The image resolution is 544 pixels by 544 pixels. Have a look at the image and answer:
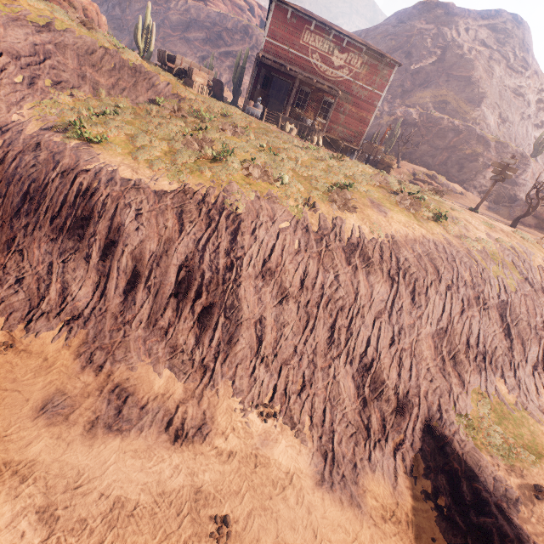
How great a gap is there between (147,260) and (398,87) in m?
51.6

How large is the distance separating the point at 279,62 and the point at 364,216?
1396cm

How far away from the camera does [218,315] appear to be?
28.7 feet

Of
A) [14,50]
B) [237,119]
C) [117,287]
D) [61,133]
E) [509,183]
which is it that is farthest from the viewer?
[509,183]

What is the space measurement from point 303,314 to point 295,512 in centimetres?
503

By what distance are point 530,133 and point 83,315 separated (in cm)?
6569

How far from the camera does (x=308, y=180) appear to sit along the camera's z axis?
12281 mm

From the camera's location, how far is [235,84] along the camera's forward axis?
25.5 metres

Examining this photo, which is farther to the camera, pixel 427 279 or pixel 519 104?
pixel 519 104

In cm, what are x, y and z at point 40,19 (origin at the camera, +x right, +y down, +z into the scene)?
(-1037, -1132, 1217)

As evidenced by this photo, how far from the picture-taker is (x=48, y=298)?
8281 mm

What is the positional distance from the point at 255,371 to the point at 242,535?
376 cm

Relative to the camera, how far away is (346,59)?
66.2 ft

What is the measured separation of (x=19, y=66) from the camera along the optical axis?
10859 mm

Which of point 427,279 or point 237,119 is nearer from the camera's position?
point 427,279

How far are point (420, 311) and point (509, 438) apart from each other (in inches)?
177

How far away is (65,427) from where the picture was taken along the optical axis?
20.9 ft

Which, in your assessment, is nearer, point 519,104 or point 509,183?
point 509,183

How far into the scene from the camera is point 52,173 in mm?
8805

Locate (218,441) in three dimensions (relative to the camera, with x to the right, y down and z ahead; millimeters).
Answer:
(-1420, 4532, 7270)

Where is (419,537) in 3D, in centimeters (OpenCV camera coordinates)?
(380, 684, 700)

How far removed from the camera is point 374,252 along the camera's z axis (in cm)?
1005

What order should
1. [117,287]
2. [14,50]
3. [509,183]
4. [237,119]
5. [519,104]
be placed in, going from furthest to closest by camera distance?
[519,104]
[509,183]
[237,119]
[14,50]
[117,287]
